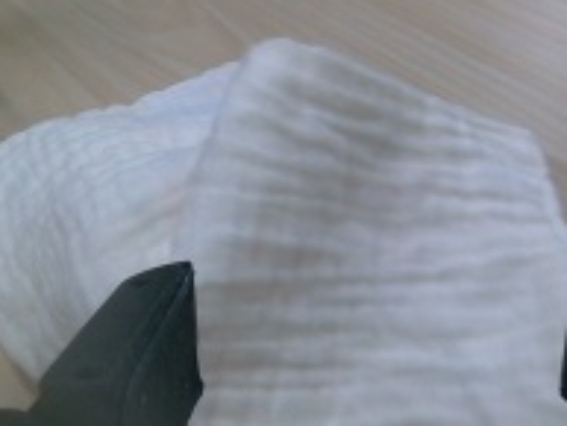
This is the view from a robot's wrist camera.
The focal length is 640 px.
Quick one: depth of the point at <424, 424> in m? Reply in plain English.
0.165 metres from the camera.
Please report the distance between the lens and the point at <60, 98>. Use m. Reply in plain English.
0.316 metres, roughly.
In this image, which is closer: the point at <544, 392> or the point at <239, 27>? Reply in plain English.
Pretty sure it's the point at <544, 392>.
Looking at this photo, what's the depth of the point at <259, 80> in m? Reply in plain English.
Somewhere near 0.170 metres.
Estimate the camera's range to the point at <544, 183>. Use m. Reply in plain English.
About 0.207 metres.
